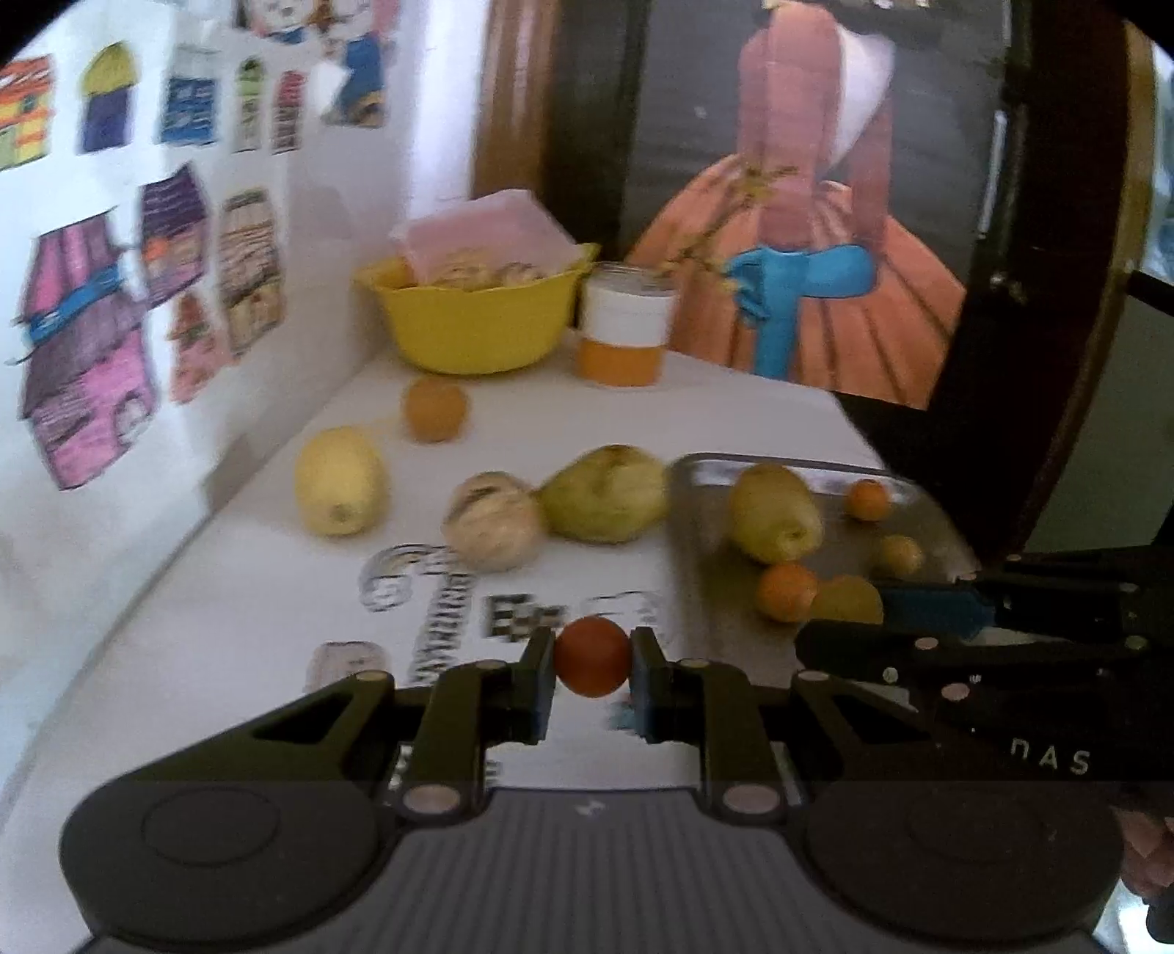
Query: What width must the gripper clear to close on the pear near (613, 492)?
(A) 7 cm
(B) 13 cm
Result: (A)
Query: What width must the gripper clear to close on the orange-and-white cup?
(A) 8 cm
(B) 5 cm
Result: (A)
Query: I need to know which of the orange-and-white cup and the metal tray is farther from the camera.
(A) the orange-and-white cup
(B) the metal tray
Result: (A)
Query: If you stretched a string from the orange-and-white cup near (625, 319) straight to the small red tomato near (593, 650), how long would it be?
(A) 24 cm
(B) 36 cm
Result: (B)
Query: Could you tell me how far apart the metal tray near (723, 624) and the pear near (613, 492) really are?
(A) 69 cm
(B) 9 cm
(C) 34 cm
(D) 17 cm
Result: (B)
